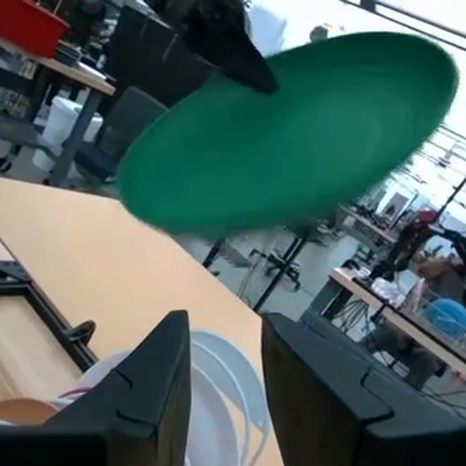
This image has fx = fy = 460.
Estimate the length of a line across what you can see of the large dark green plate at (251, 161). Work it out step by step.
Actual size ≈ 22.5 cm
Opposite edges: (123, 198), (456, 80)
Size in the image = √((456 - 123)² + (198 - 80)²) = 353 px
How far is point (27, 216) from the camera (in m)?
1.149
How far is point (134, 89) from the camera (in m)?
3.430
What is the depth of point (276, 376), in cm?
9.2
